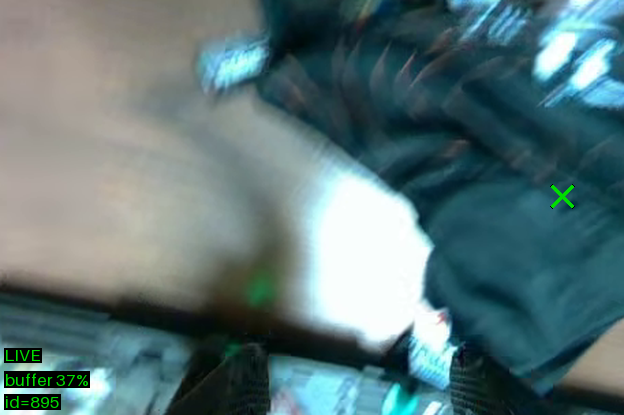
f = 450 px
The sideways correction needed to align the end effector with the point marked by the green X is 0.12m right.
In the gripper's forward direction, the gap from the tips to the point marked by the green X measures 0.18m.
